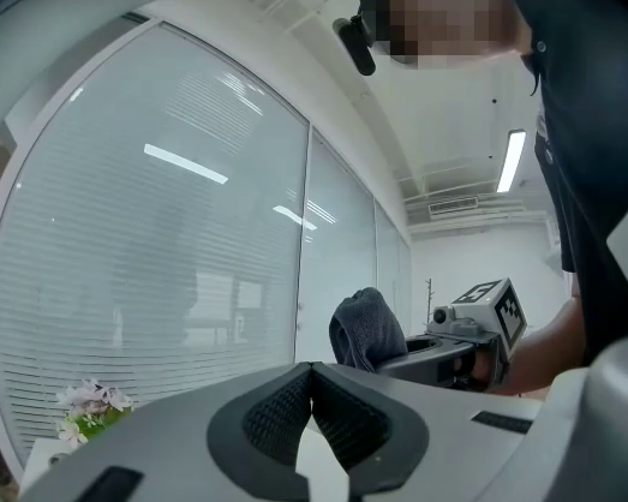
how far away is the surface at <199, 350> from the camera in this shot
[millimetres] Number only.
455

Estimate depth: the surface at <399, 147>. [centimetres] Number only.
219.8

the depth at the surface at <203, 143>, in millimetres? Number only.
551

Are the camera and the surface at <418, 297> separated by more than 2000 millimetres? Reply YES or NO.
YES

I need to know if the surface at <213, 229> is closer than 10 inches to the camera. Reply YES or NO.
NO

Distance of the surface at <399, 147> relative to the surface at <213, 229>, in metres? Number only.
2.583

